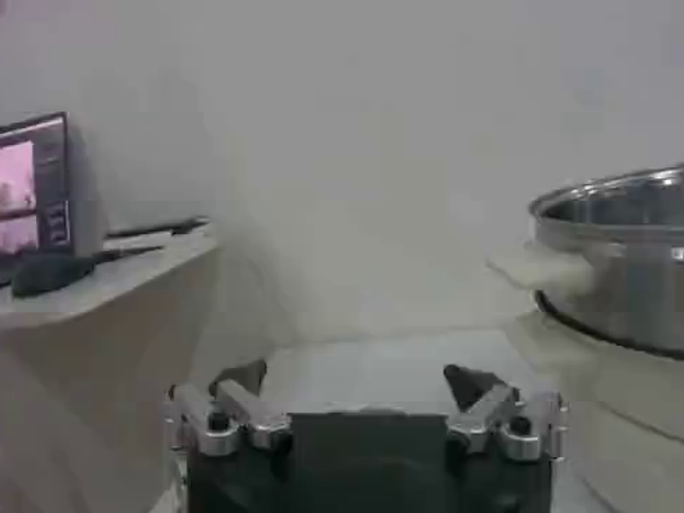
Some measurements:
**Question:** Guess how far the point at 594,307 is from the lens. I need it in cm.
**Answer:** 29.2

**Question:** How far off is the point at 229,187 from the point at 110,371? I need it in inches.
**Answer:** 17.5

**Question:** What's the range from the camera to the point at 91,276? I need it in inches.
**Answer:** 21.9

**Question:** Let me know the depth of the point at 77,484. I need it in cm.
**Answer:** 99.1

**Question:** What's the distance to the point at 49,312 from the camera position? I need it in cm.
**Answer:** 43.2

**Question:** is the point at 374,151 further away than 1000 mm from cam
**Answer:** No

